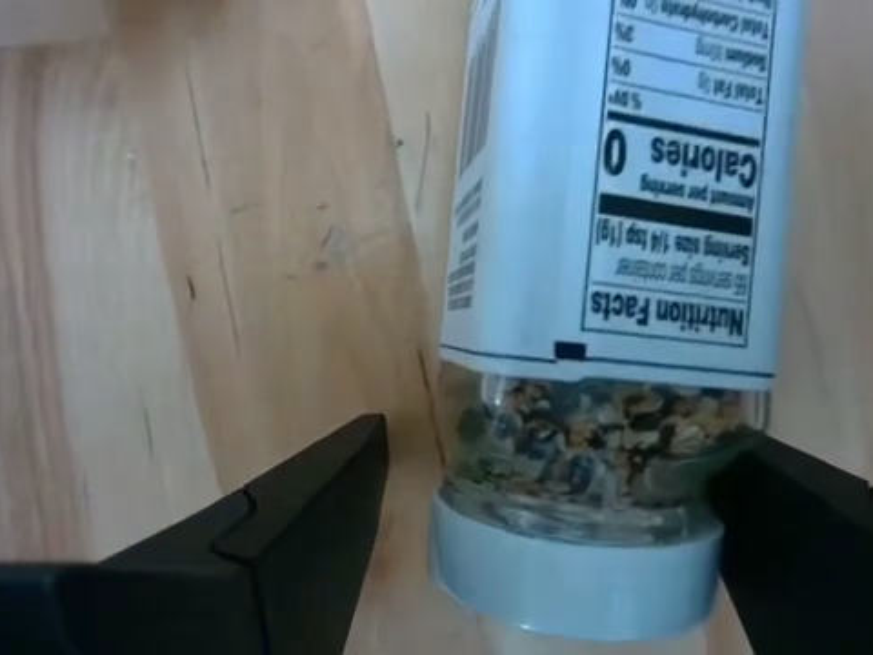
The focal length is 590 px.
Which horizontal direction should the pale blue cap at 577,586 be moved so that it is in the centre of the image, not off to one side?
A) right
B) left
B
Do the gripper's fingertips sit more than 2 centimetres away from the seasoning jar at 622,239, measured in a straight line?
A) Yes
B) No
A
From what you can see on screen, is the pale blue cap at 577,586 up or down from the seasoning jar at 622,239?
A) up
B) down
B
